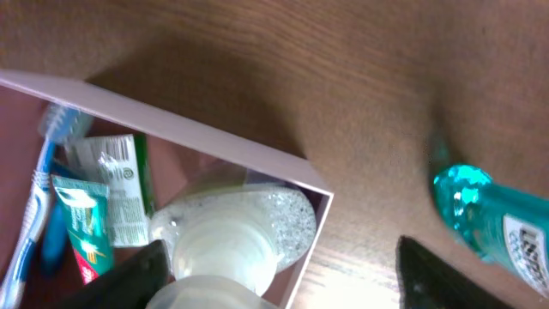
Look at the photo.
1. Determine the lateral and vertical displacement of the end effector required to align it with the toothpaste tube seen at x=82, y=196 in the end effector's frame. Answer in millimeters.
Left by 118 mm, then down by 24 mm
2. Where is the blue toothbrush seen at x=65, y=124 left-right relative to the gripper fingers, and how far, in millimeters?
Left by 132 mm
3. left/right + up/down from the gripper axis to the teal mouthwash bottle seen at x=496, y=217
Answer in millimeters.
Right by 139 mm, then down by 36 mm
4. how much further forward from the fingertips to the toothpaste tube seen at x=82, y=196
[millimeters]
73 mm
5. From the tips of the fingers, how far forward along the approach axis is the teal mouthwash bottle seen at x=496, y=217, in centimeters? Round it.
7 cm
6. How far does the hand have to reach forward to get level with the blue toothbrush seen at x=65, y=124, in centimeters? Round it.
10 cm
